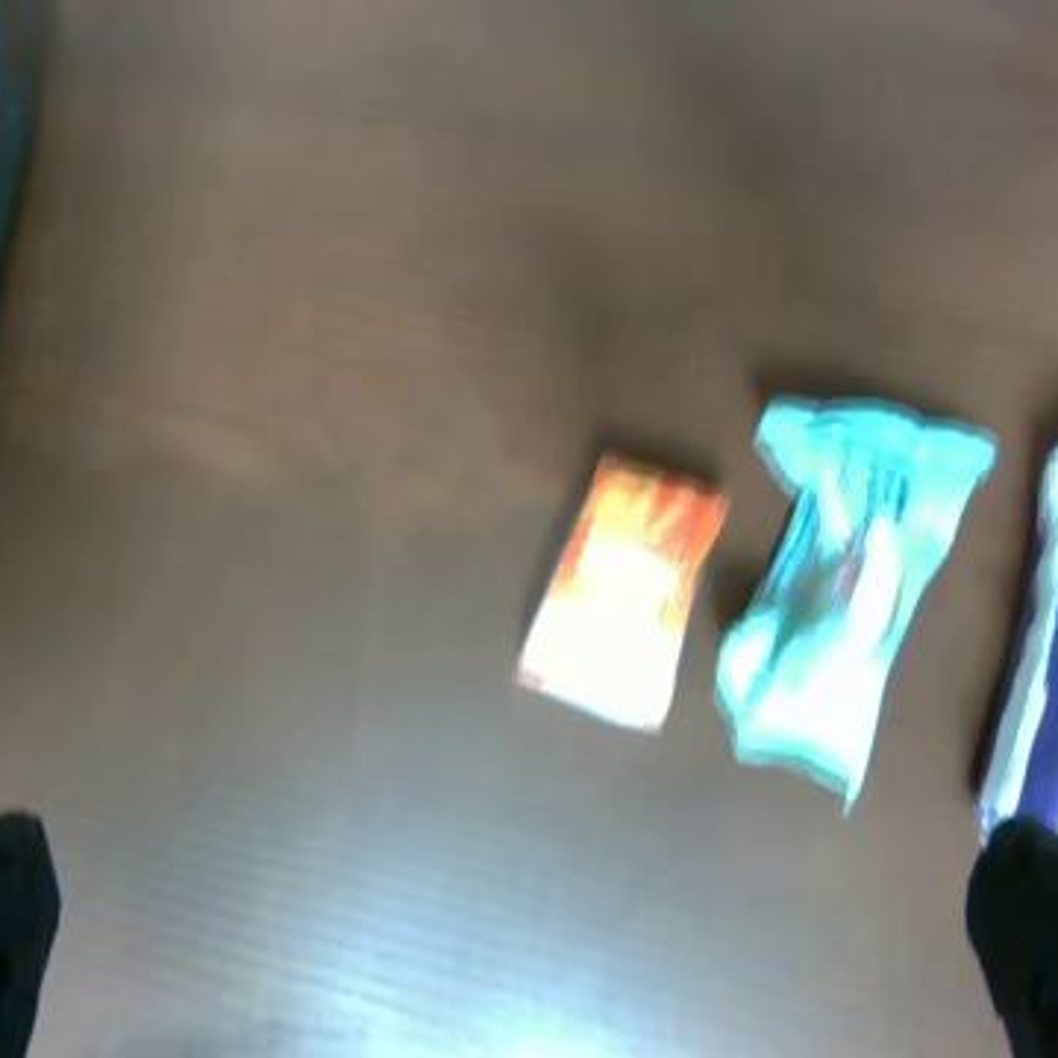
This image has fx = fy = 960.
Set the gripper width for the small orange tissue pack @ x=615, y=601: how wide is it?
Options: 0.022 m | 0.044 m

0.044 m

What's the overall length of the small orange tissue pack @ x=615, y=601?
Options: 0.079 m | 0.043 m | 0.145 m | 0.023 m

0.079 m

